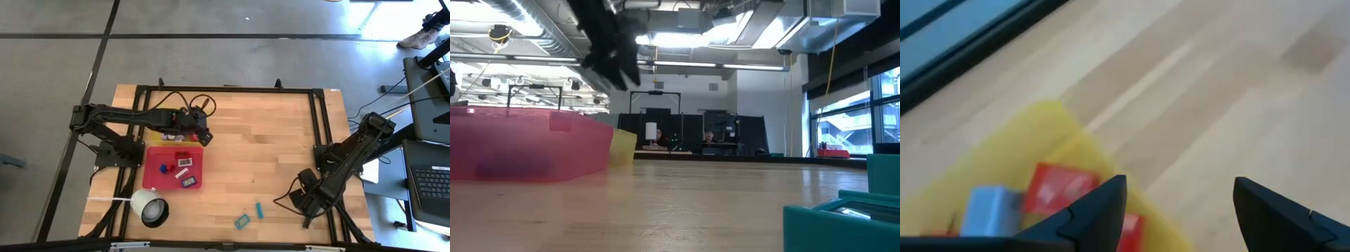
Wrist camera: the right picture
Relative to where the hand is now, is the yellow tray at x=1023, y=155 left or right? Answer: left
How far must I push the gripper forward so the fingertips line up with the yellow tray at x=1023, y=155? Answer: 0.150 m
